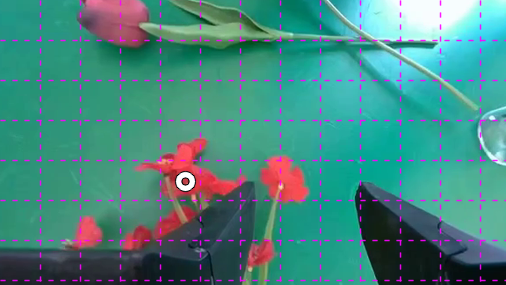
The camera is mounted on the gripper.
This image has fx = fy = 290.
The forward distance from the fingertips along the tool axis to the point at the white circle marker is 79 mm.
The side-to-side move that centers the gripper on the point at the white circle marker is 69 mm left.
